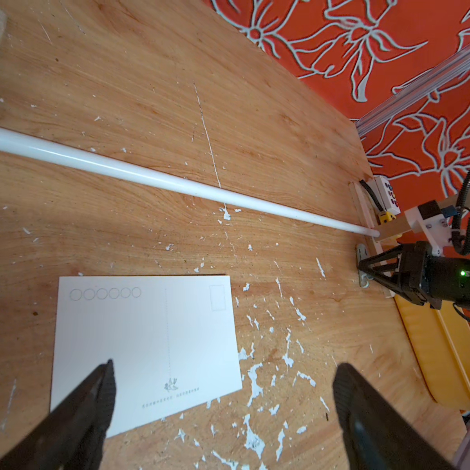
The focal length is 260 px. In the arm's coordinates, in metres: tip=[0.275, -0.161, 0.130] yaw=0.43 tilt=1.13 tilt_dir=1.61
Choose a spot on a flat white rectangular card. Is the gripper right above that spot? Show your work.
Flat white rectangular card: at (145, 349)
Spot straight below the gripper: (116, 381)
Error right in the picture ≈ 0.016 m
Error up in the picture ≈ 0.019 m
Picture right, in the arm's axes = (cos(yaw), sin(yaw)) = (cos(0.43), sin(0.43)) = (0.909, 0.417)
Picture up, in the arm's axes = (-sin(yaw), cos(yaw)) = (-0.417, 0.909)
Move = error right × picture right + error up × picture up = 0.016 × (0.909, 0.417) + 0.019 × (-0.417, 0.909) = (0.007, 0.024) m
New position = tip + move = (0.275, -0.161) + (0.007, 0.024) = (0.282, -0.137) m
Distance to move = √(0.007² + 0.024²) = 0.025 m
Lined up (within 0.02 m)? 0.025 ≥ 0.02, so no
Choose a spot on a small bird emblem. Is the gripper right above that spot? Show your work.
Small bird emblem: at (170, 383)
Spot straight below the gripper: (116, 381)
Error right in the picture ≈ 0.039 m
Error up in the picture ≈ 0.000 m
Picture right, in the arm's axes = (cos(yaw), sin(yaw)) = (cos(0.43), sin(0.43)) = (0.909, 0.417)
Picture up, in the arm's axes = (-sin(yaw), cos(yaw)) = (-0.417, 0.909)
Move = error right × picture right + error up × picture up = 0.039 × (0.909, 0.417) + 0.000 × (-0.417, 0.909) = (0.035, 0.016) m
New position = tip + move = (0.275, -0.161) + (0.035, 0.016) = (0.310, -0.145) m
Distance to move = √(0.035² + 0.016²) = 0.038 m
Lined up (within 0.02 m)? 0.038 ≥ 0.02, so no
